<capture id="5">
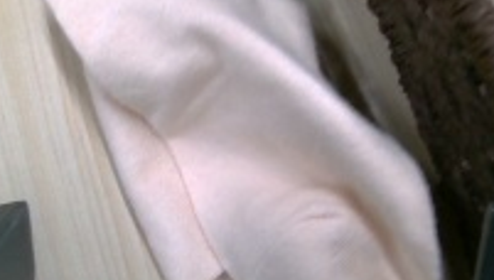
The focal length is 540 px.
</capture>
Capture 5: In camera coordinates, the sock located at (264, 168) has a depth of 15 cm.
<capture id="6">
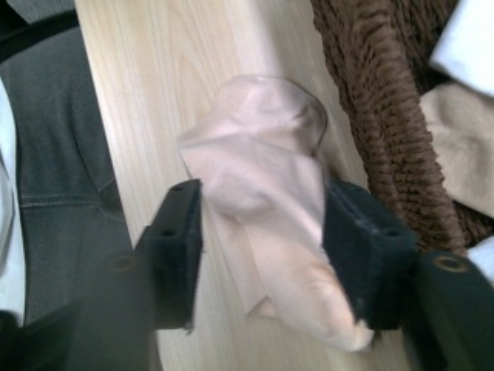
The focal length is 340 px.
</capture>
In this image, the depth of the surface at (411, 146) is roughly 10 cm.
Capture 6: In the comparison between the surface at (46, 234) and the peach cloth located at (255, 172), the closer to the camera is the peach cloth located at (255, 172).
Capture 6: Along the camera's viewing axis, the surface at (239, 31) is 23 cm out.
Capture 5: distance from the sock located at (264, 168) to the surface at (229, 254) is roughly 3 cm
